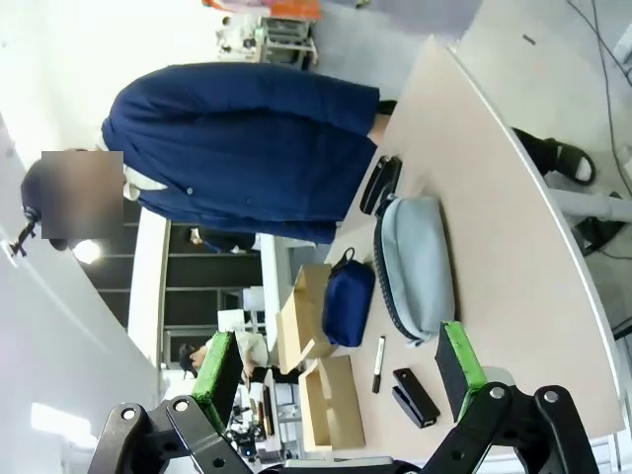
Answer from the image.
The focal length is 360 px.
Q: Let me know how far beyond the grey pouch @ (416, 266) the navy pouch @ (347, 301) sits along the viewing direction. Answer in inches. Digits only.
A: 10.9
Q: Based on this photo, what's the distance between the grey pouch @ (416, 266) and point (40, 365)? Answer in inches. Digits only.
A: 113.3
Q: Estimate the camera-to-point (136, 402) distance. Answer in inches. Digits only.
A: 168.9
